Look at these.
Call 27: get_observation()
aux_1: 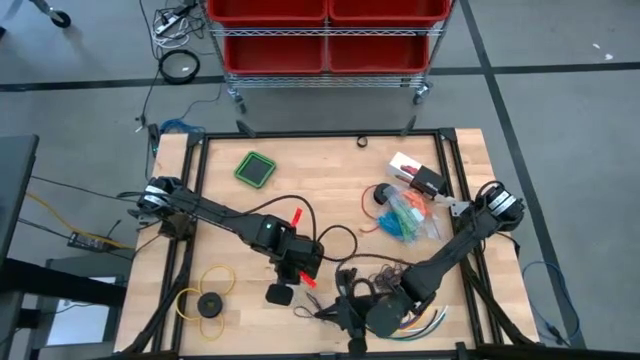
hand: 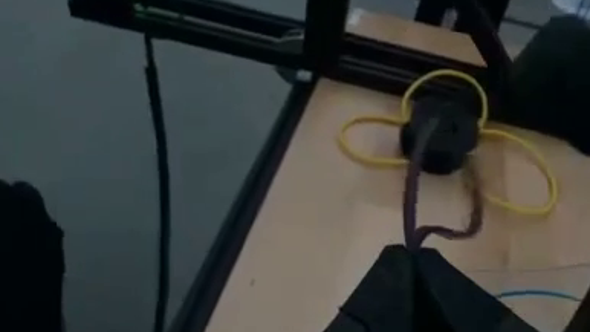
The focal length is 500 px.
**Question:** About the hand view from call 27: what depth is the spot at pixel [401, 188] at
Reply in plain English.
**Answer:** It's roughly 427mm from the lens.

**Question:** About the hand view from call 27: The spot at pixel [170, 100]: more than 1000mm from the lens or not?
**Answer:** Yep

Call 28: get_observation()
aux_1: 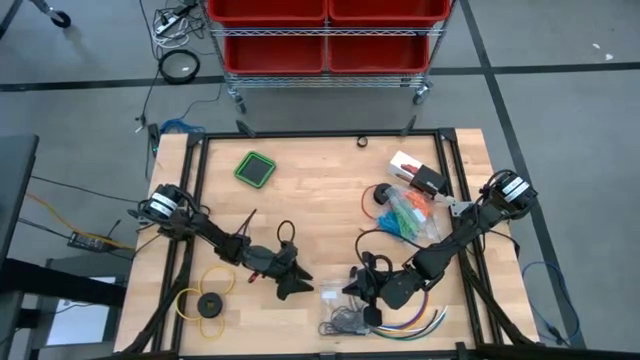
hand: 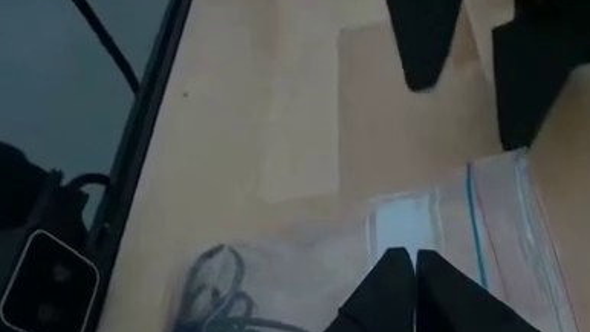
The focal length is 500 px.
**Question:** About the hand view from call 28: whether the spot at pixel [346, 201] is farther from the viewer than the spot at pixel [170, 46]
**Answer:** Nope

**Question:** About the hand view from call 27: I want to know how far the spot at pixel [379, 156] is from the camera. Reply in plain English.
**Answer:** Looks like 453mm.

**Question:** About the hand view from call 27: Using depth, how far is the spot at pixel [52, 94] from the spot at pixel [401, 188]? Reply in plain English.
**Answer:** My estimate is 1475mm.

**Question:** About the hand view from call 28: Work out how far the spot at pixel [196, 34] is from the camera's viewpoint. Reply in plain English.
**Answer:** Maybe 380mm.

